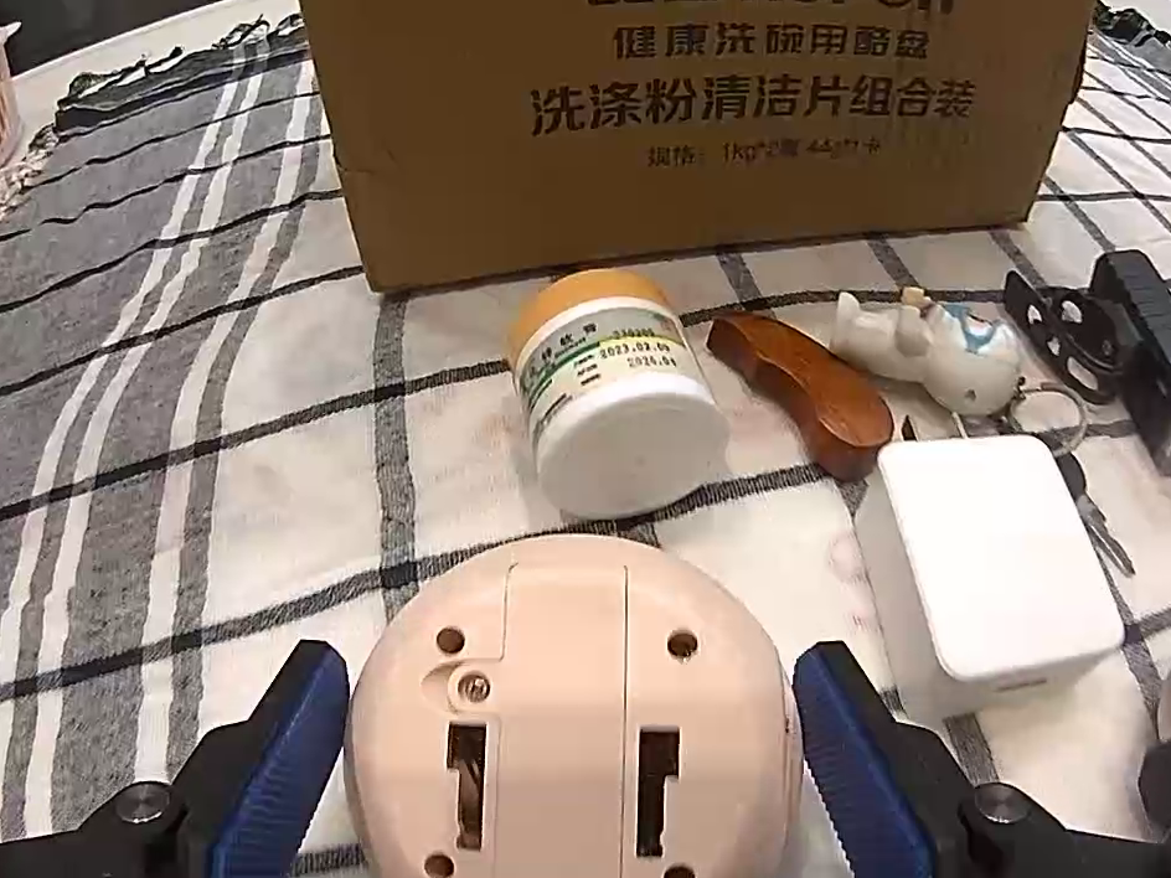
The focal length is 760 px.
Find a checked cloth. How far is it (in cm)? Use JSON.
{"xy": [168, 449], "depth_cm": 18.7}
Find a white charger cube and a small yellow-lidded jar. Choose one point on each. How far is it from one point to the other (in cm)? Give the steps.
White charger cube: pixel (995, 600), depth ≈ 12.3 cm
Small yellow-lidded jar: pixel (623, 416), depth ≈ 14.0 cm
Offset in the image plane ≈ 7.7 cm
Depth offset = 14.0 - 12.3 = 1.7 cm
Total distance = √(offset in the image plane² + depth offset²) = √(7.7² + 1.7²) = 7.9 cm
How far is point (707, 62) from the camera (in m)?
0.17
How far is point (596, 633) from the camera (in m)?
0.11
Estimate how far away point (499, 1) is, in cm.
15.1
